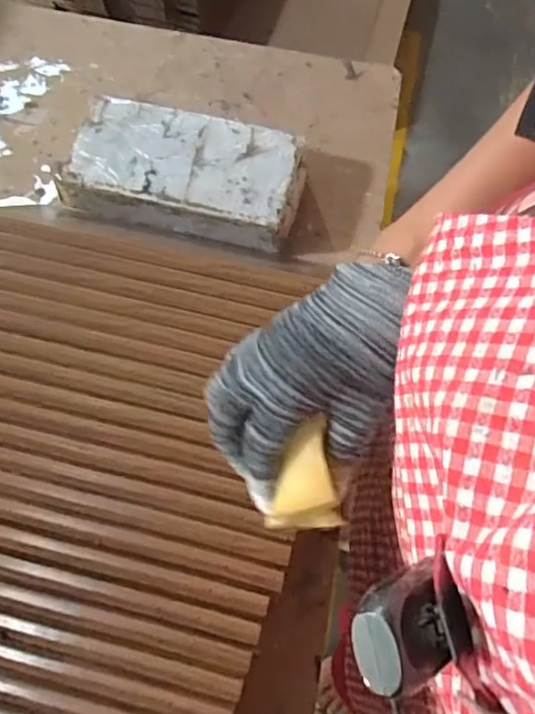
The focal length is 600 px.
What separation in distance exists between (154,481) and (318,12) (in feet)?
5.992

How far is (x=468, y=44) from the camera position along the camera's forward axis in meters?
1.824

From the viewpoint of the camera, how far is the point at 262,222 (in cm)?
49.8

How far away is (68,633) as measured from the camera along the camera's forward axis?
0.379 metres

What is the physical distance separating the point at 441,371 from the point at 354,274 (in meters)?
0.111

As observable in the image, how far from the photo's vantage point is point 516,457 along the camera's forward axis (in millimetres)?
185

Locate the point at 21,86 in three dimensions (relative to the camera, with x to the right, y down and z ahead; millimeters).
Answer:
(-264, -290, 602)

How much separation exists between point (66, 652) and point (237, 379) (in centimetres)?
19.0

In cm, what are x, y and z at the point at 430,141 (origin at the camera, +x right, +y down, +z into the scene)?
(49.1, -64.7, 170.8)

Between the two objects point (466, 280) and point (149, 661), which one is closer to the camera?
point (466, 280)

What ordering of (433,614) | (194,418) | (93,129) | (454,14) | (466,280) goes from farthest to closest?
(454,14) > (93,129) > (194,418) > (466,280) > (433,614)

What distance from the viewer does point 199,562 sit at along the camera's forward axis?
38.6cm

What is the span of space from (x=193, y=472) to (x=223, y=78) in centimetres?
42.7

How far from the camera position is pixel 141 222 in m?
0.546

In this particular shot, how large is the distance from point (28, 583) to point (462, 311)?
1.010ft

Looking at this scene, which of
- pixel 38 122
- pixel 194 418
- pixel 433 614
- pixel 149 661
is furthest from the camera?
pixel 38 122

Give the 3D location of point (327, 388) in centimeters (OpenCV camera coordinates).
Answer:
(3.0, 1.3, 30.1)

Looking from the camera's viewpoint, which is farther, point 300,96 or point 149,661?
point 300,96

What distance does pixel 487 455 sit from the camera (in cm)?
19.0

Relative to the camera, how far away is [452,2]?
6.039 feet

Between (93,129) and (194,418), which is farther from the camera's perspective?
(93,129)

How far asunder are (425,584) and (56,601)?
0.870ft

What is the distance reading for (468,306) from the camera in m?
0.217
